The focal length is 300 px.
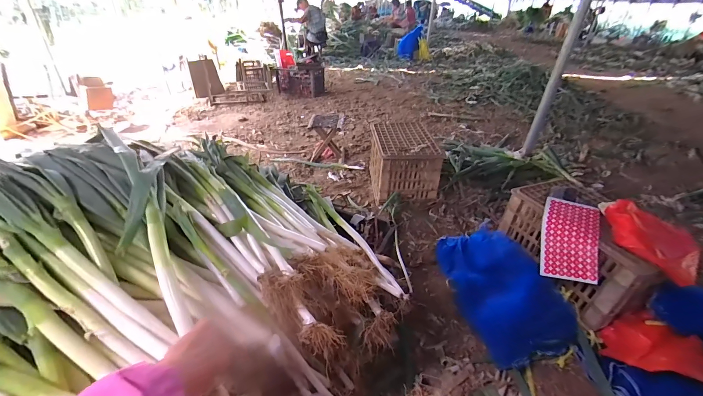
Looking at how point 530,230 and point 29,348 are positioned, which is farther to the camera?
point 530,230

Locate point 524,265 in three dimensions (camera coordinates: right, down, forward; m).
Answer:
(0.634, 0.248, 1.098)

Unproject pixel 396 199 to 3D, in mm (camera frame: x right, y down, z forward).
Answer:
(240, 8, 1612)

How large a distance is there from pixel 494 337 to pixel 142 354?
3.326 ft

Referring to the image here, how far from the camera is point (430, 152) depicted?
1.54 metres

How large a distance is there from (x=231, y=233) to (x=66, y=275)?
284 mm

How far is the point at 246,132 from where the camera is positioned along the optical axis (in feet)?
8.16

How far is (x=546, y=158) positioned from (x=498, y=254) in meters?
1.24

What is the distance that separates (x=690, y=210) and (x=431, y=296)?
1804 millimetres

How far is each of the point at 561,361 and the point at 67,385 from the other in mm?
1223

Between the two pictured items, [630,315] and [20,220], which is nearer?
[20,220]

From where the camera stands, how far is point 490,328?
1045 millimetres

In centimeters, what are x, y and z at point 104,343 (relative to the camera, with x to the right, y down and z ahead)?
(-38.1, 22.4, 46.2)

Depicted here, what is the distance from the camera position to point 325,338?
2.008 feet

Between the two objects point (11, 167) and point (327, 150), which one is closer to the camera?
point (11, 167)

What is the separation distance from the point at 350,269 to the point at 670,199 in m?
2.22

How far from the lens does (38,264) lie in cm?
50.2

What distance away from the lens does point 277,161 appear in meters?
2.10

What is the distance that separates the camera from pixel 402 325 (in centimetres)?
100.6

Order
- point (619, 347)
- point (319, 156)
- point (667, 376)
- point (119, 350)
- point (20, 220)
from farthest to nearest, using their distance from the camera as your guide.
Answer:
point (319, 156), point (619, 347), point (667, 376), point (20, 220), point (119, 350)

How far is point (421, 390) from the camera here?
0.57 m

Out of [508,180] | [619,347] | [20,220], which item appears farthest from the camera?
[508,180]

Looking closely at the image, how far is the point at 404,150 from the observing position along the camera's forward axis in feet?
5.08
